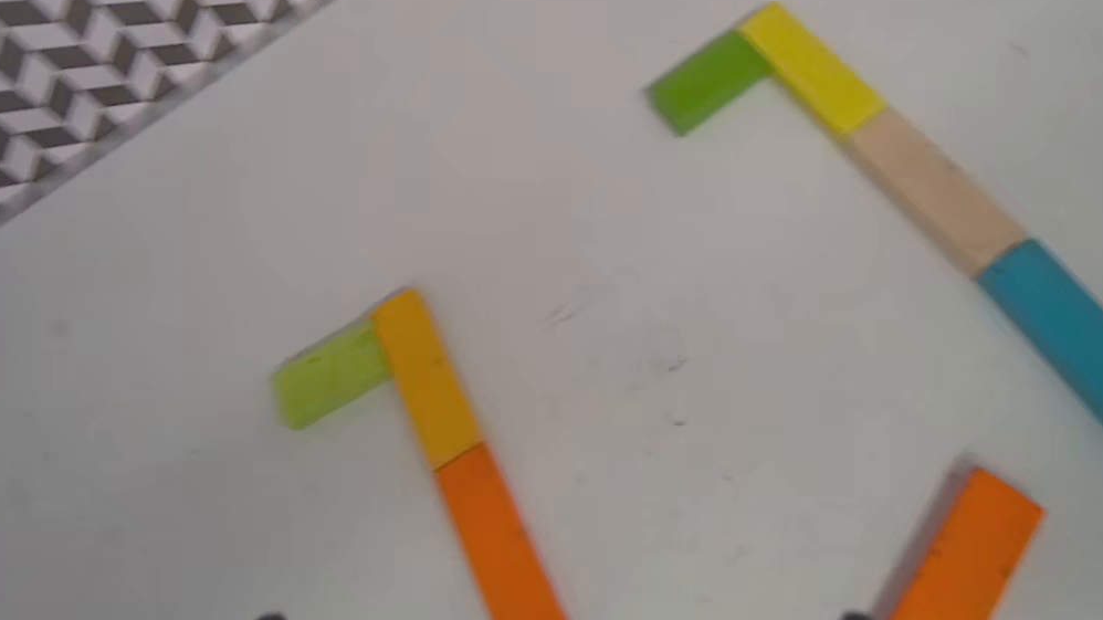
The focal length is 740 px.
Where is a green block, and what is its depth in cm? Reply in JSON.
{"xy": [720, 74], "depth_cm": 40.6}
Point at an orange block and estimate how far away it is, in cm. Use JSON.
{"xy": [947, 608], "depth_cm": 29.0}
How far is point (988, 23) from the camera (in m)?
0.398
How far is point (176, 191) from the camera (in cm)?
47.6
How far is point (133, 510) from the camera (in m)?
0.392
